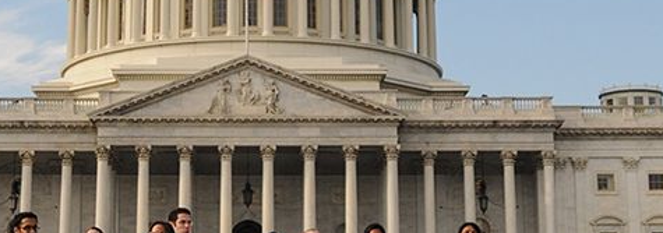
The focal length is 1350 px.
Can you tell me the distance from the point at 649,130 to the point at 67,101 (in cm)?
2705

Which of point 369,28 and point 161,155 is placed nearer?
point 161,155

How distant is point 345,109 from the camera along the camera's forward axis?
194ft

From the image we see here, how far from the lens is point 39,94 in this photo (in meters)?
73.0

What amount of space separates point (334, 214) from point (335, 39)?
1202 centimetres

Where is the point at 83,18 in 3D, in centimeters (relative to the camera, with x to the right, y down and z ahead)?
(-1460, -574, 7906)

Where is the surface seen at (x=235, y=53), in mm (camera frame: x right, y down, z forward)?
(-5112, -3328, 71501)

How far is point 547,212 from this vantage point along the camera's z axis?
199ft

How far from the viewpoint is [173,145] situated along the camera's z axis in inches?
2312

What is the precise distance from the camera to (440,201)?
211ft

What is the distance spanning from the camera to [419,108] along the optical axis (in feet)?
202

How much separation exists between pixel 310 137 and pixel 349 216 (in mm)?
3875

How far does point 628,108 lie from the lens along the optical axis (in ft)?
211

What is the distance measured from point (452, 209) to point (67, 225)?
1824 cm

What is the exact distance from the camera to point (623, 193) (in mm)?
63024

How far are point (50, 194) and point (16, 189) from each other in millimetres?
1649

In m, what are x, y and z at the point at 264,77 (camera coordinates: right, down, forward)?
(-2.95, -1.72, 59.27)

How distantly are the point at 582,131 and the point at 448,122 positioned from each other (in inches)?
275

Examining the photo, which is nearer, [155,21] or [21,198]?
[21,198]

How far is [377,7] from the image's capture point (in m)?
77.3
